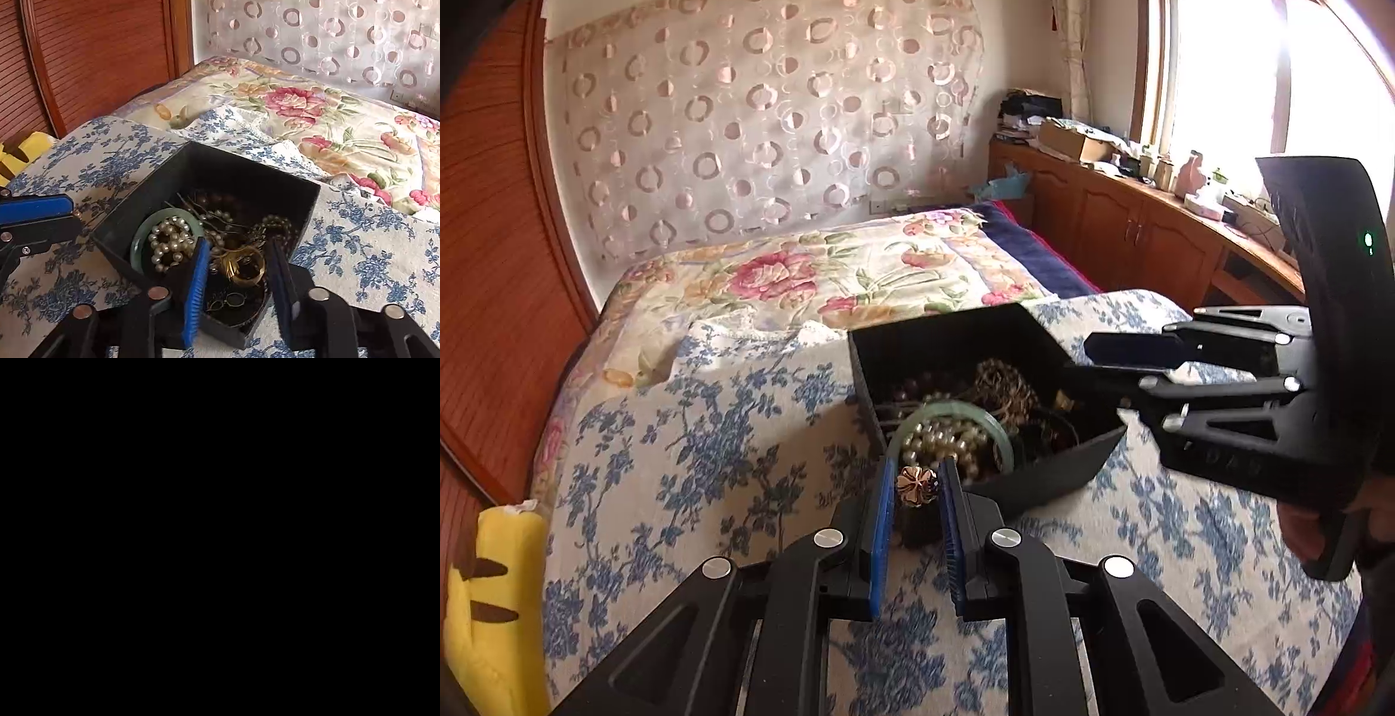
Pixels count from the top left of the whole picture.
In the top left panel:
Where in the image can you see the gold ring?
(246, 268)

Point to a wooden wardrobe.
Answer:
[34,30]

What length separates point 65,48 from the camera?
0.69 meters

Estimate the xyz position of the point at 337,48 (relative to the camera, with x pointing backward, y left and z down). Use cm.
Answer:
(-155.9, -86.1, -98.8)

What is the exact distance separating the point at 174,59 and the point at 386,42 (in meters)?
1.47

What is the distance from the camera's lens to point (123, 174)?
0.965 feet

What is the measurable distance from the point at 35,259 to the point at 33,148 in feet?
1.47

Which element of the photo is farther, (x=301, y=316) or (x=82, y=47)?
(x=82, y=47)

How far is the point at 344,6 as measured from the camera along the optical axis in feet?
4.33

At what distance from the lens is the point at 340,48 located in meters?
1.55

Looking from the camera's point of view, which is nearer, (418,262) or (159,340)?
(159,340)

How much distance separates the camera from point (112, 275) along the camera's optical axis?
7.83 inches

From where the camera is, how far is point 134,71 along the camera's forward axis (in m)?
1.05

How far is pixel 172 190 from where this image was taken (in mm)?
234

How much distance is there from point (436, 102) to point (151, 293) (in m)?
2.17

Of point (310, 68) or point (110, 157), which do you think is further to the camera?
point (310, 68)

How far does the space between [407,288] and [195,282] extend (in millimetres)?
201

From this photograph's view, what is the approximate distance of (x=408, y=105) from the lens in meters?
1.48

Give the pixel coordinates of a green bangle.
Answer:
[159, 216]

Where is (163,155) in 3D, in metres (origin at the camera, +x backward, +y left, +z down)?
(-0.319, 0.072, -0.030)

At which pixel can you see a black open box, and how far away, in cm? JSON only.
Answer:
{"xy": [240, 173], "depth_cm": 22.2}
